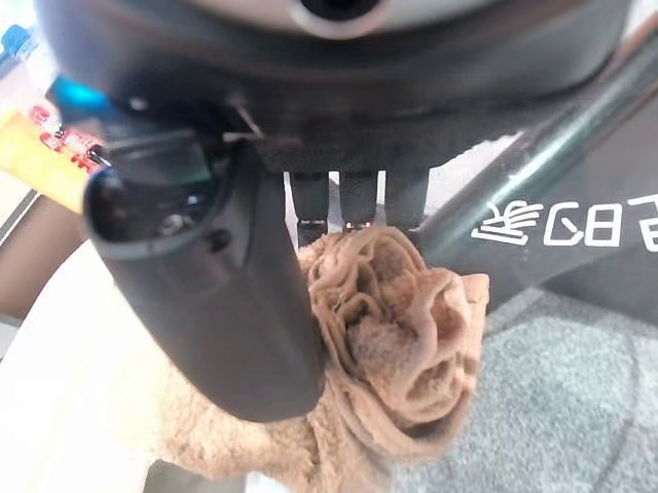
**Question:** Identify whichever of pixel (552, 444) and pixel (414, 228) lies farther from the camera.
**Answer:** Pixel (552, 444)

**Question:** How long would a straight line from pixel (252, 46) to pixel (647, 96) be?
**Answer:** ~0.181 m

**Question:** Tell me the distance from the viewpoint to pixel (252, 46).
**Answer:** ~0.041 m

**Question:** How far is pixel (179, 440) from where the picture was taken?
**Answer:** ~0.123 m

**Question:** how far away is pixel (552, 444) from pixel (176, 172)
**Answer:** ~0.459 m

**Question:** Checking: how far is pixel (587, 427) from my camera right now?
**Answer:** ~0.332 m

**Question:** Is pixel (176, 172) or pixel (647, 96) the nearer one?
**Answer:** Pixel (176, 172)

